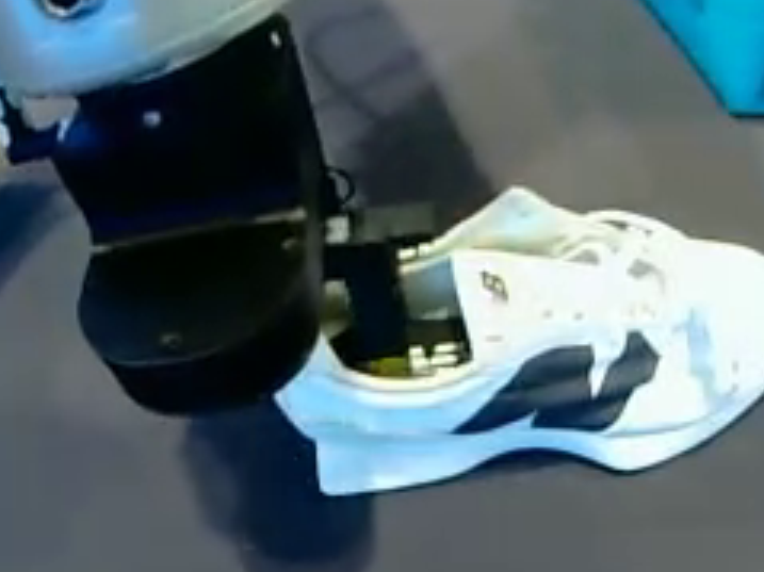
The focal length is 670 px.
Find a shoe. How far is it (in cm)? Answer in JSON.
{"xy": [624, 340], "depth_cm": 28.6}
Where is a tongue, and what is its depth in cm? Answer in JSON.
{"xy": [513, 295], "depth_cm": 28.3}
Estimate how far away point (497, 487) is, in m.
0.34
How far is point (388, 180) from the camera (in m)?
0.45
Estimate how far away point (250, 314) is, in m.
0.17
